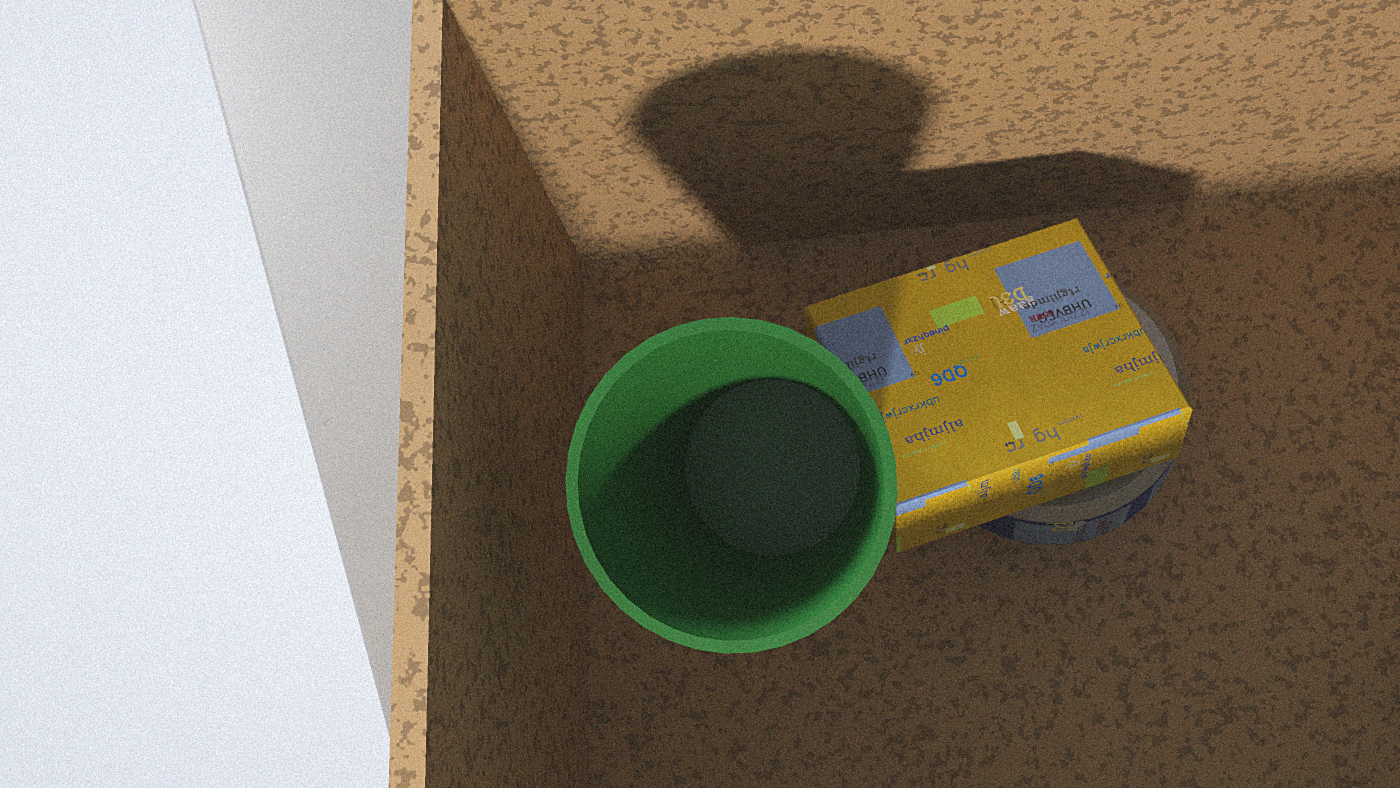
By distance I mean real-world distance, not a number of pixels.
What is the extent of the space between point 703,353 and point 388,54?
280 millimetres

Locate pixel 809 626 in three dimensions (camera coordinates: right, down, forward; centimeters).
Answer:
(2.6, 5.4, 36.9)

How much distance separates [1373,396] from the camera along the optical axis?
50.9 centimetres

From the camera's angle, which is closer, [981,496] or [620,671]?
[981,496]

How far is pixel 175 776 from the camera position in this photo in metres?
1.271

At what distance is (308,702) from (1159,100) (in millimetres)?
977

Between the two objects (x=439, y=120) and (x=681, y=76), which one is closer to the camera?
(x=439, y=120)

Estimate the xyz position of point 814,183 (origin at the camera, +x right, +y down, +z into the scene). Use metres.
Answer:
(0.038, -0.069, 0.520)

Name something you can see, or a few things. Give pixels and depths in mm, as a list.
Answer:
- cup (731, 485): 447 mm

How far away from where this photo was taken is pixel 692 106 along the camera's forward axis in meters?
0.472

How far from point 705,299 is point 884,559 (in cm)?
11.3

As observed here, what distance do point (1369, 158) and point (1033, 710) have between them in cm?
21.2

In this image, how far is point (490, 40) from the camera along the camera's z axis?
0.435m

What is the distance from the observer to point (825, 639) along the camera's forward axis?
20.04 inches

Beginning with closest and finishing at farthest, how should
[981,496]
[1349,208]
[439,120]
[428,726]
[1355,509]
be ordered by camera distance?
[428,726], [439,120], [981,496], [1355,509], [1349,208]

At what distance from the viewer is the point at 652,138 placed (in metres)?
0.489

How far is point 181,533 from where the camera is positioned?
1343mm

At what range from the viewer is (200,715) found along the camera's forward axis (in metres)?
1.285
